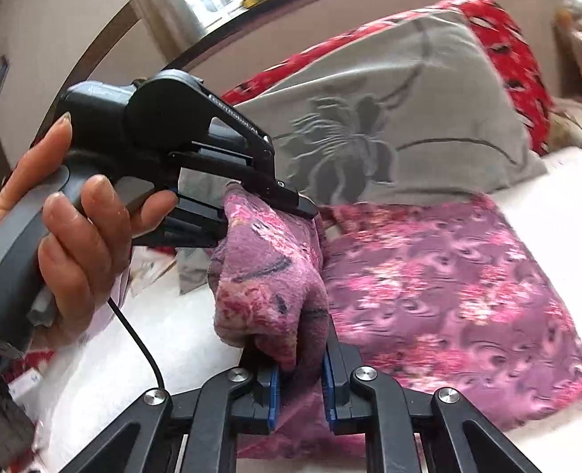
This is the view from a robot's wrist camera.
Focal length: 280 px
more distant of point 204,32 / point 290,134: Point 204,32
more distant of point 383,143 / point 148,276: Point 148,276
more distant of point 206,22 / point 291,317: Point 206,22
